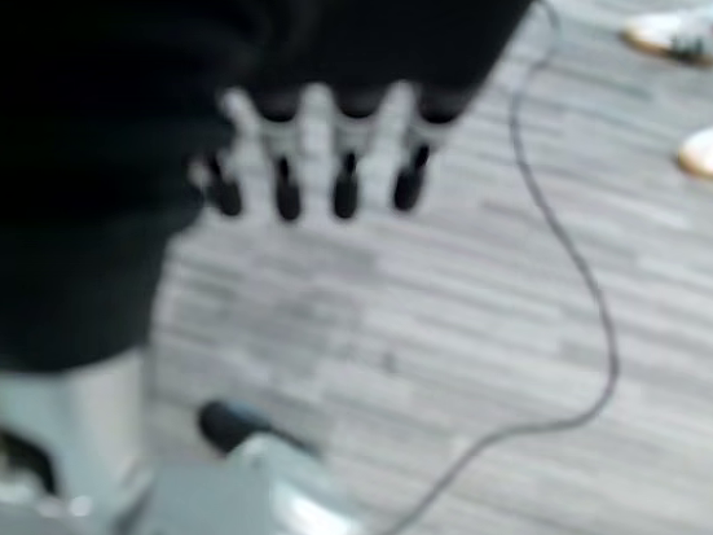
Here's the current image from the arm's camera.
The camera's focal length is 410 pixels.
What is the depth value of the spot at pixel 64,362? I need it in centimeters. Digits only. 12.8
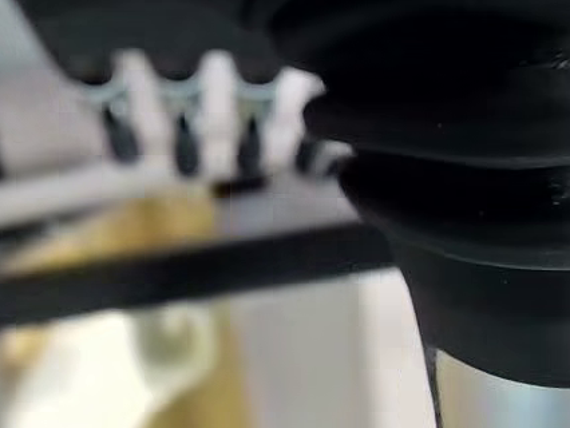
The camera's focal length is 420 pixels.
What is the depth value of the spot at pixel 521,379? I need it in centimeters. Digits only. 8.3
